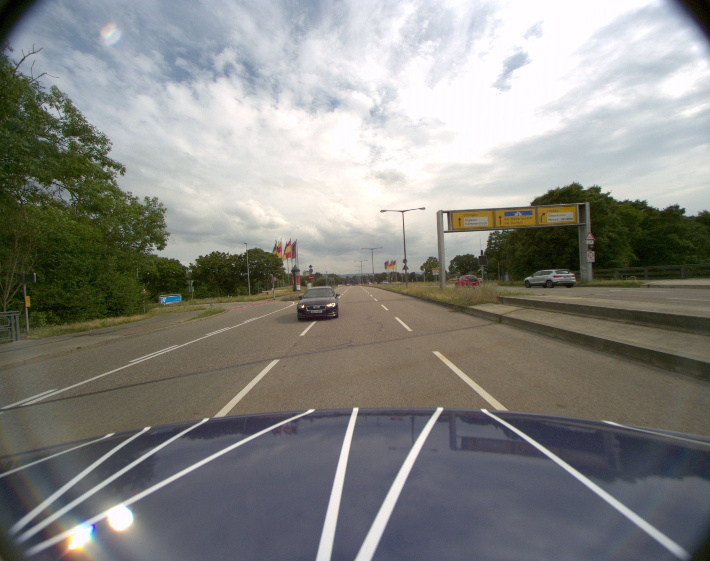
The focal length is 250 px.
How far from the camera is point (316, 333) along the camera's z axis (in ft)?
27.2

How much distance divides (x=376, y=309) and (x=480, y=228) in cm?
1215

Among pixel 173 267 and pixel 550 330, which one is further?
pixel 173 267

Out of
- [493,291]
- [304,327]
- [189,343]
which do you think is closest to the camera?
[189,343]

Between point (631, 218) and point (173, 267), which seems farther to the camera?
point (173, 267)

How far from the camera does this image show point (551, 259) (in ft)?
105

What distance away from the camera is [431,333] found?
8.36 m

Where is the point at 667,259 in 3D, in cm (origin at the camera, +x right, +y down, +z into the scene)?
(4290, -327, 3432)

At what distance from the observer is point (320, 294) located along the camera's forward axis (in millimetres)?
13529

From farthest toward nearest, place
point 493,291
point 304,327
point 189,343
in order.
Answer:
point 493,291 > point 304,327 > point 189,343

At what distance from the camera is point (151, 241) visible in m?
19.2

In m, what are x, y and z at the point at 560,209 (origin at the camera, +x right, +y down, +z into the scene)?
(17.19, -6.18, 21.00)

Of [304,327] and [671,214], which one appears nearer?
[304,327]

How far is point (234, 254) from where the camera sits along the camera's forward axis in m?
65.6

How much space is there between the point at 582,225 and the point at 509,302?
17.9 meters

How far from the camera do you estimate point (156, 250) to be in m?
21.5

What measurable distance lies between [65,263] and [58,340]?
4.58 meters

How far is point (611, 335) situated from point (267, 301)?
32080 mm

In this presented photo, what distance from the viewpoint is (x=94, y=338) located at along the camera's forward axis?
974cm

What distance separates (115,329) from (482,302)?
58.8 feet

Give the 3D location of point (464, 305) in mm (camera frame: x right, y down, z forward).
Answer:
(5054, 1045, 11666)

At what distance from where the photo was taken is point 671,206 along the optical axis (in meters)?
34.3

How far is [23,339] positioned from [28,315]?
2.88 metres
